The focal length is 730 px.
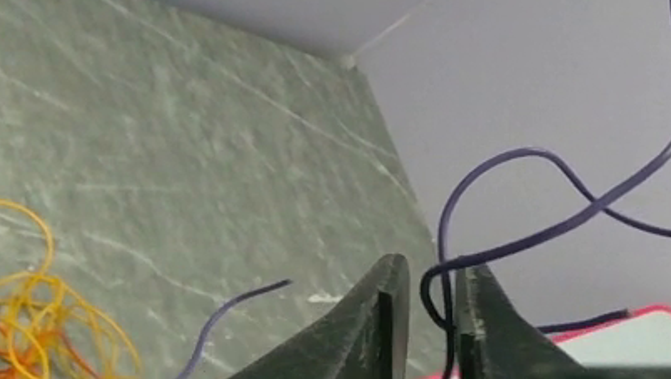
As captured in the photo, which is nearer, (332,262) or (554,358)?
(554,358)

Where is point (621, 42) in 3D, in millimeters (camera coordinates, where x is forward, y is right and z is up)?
(671, 279, 144)

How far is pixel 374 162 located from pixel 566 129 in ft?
0.667

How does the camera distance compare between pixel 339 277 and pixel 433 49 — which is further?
pixel 433 49

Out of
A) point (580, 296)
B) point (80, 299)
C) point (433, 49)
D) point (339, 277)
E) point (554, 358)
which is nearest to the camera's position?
point (554, 358)

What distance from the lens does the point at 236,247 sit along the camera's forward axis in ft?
1.837

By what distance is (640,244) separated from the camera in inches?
25.18

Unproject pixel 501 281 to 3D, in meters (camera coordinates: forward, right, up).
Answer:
(0.727, 0.171, -0.094)

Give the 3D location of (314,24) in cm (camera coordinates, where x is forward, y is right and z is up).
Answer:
(78.9, -1.9, 17.7)

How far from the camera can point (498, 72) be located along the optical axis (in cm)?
75.4

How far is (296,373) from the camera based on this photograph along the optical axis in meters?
0.086

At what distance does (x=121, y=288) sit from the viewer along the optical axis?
1.548 feet

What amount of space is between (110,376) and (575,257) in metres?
0.434

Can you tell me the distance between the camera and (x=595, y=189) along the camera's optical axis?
0.673 meters

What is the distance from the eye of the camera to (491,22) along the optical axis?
0.767 metres

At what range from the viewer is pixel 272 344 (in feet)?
1.757

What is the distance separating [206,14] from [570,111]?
36.6cm

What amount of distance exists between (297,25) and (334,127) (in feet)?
0.395

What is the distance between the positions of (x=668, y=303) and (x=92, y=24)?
0.531m

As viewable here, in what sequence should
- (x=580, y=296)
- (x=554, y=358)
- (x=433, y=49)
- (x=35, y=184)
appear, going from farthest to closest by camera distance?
1. (x=433, y=49)
2. (x=580, y=296)
3. (x=35, y=184)
4. (x=554, y=358)

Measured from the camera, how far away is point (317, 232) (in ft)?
2.094

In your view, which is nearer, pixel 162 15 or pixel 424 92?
pixel 162 15

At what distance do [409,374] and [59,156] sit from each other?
12.93 inches
